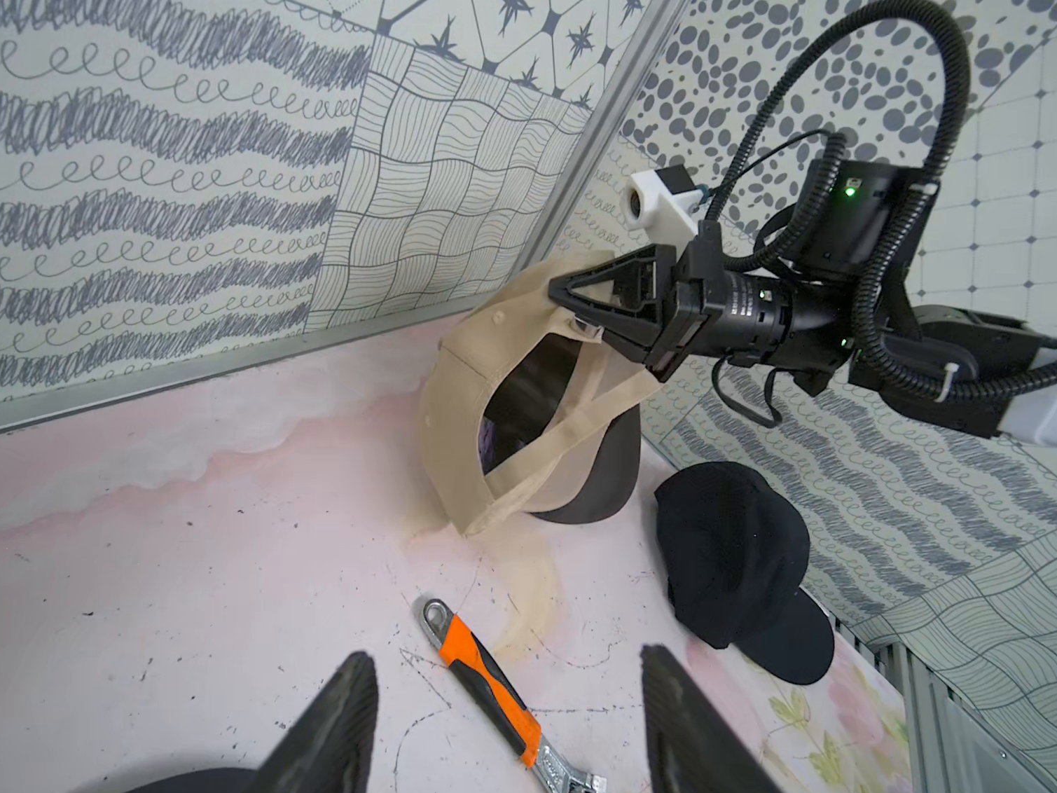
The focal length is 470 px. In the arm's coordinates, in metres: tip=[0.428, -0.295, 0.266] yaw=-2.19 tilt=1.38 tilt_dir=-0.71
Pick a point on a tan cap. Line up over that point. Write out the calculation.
Tan cap: at (539, 477)
Where the gripper would land: below the picture
Gap right in the picture ≈ 0.090 m
Gap up in the picture ≈ 0.206 m
Picture right, in the arm's axes = (cos(yaw), sin(yaw)) = (cos(-2.19), sin(-2.19)) = (-0.580, -0.814)
Picture up, in the arm's axes = (-sin(yaw), cos(yaw)) = (0.814, -0.580)
Move = gap right × picture right + gap up × picture up = 0.090 × (-0.580, -0.814) + 0.206 × (0.814, -0.580) = (0.115, -0.193) m
Goal = tip + move = (0.428, -0.295) + (0.115, -0.193) = (0.543, -0.488) m
Distance to move = √(0.115² + (-0.193)²) = 0.225 m
Lined up already (within 0.02 m)? 0.225 ≥ 0.02, so no
